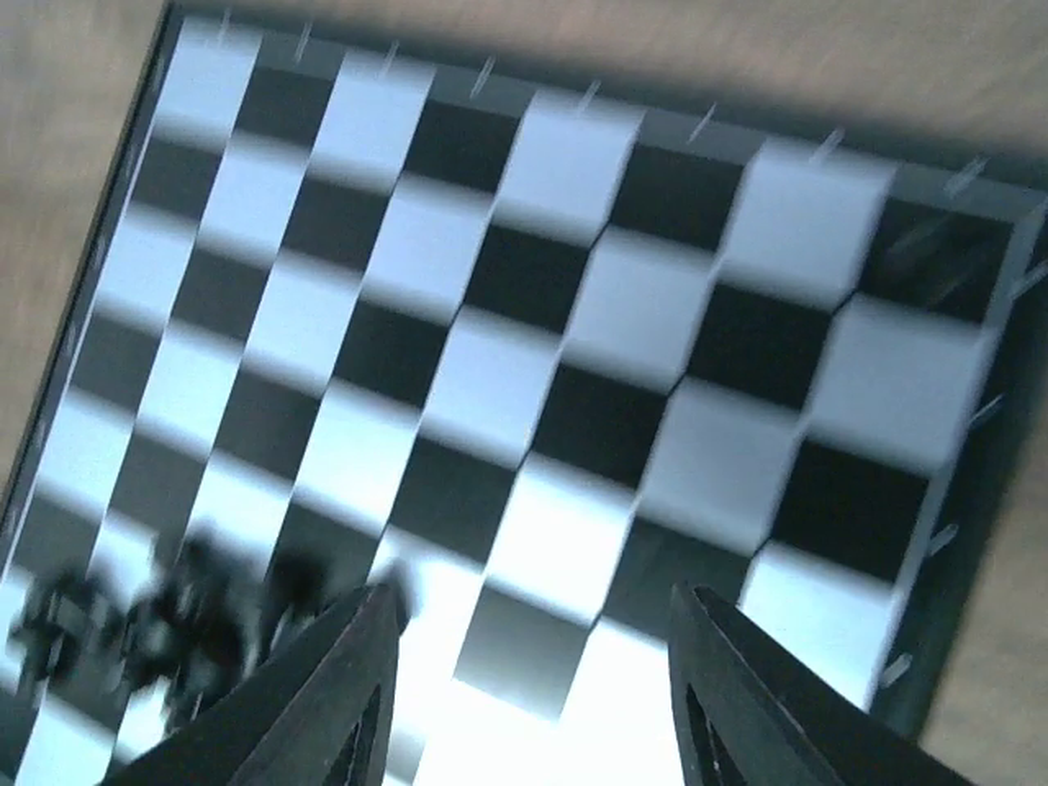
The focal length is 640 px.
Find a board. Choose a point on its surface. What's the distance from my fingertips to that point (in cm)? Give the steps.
Where the fingertips would meet: pixel (531, 623), depth ~ 9.5 cm
Board: pixel (565, 344), depth ~ 17.1 cm
Forward = object depth - fingertip depth = 17.1 - 9.5 = 7.6 cm
Right of the fingertips ~ 1.0 cm
Down from the fingertips ~ -4.7 cm
Distance = sqrt(forward**2 + right**2 + down**2) = sqrt(7.6**2 + 1.0**2 + (-4.7)**2) = 9.0 cm
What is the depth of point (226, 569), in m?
0.187
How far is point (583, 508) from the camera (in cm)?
16.7
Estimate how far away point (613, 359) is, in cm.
16.7
